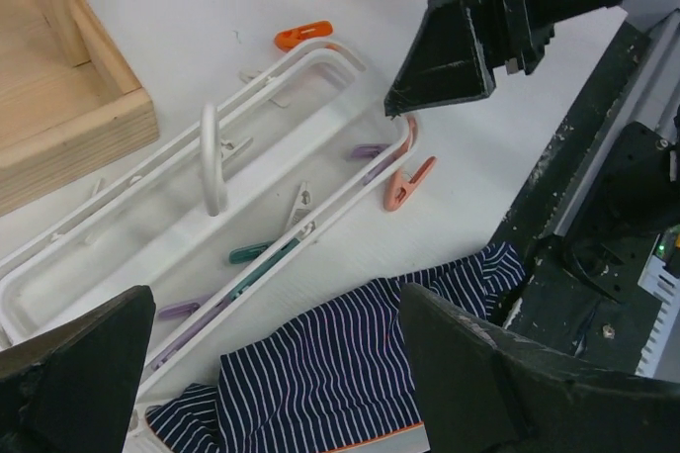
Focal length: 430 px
Prompt: How much left-right adjustment before the fingers are lined up with the striped cloth located at (310,396)?
Response: 2.3 cm right, approximately.

Prompt: How close are the fingertips to the orange clip located at (297,37), distance-wise?
Response: That's about 33.0 cm.

